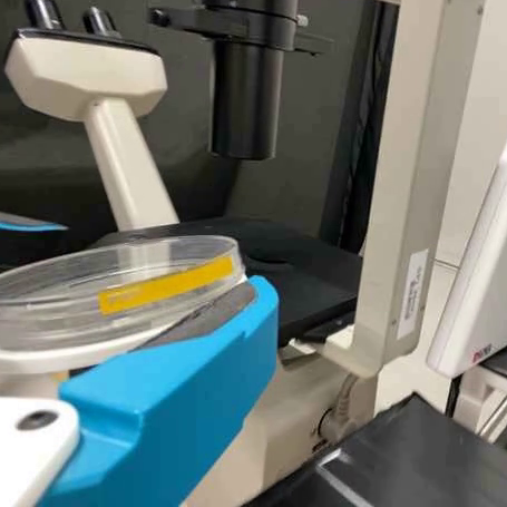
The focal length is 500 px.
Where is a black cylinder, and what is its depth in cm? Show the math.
Pixel: (245, 69)
Opposite edges: (239, 159), (249, 44)
Size in pixels = sqrt((249 - 239)^2 + (159 - 44)^2) = 115 px
True size: about 7.1 cm
Depth = focal length * true size / size in pixels = 500 * 7.1 / 115 = 30.9 cm
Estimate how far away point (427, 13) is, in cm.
22.0
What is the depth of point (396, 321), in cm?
27.3
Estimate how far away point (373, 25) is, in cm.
104.1
